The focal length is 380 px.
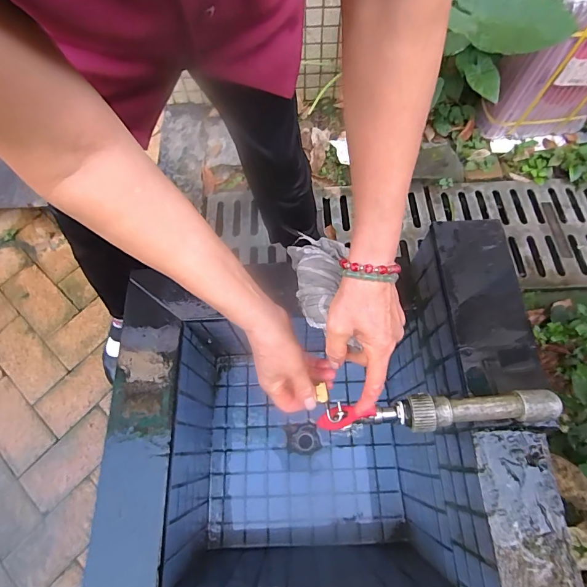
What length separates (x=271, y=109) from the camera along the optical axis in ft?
1.923

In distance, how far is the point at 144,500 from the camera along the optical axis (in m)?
0.580

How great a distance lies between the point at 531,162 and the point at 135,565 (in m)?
1.403

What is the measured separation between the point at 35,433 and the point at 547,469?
1.041 metres

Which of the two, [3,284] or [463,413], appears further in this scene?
[3,284]

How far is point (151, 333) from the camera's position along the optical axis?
2.237 ft

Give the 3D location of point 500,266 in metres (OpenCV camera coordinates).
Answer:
(0.299, -0.040, 0.549)

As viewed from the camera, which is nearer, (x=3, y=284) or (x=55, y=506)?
(x=55, y=506)

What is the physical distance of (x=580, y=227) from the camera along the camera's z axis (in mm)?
1092

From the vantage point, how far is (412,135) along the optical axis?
299 millimetres

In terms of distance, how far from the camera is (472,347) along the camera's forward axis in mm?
504

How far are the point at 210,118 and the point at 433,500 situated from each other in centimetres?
125.8

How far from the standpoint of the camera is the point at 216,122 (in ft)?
4.240

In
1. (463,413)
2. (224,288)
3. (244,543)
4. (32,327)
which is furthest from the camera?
(32,327)

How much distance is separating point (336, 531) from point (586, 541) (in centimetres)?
47.2

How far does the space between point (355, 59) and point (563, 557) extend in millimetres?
558

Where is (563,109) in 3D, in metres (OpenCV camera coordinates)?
(0.803, -0.547, 1.132)

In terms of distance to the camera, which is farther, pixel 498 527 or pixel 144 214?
pixel 498 527

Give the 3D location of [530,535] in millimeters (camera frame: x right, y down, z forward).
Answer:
(271, 277, 435)

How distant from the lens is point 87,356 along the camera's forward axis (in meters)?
0.975

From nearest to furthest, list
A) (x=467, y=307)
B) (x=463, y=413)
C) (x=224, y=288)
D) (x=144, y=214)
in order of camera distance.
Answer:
1. (x=144, y=214)
2. (x=224, y=288)
3. (x=463, y=413)
4. (x=467, y=307)

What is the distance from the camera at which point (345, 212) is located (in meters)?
1.154

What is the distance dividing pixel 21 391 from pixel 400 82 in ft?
3.570
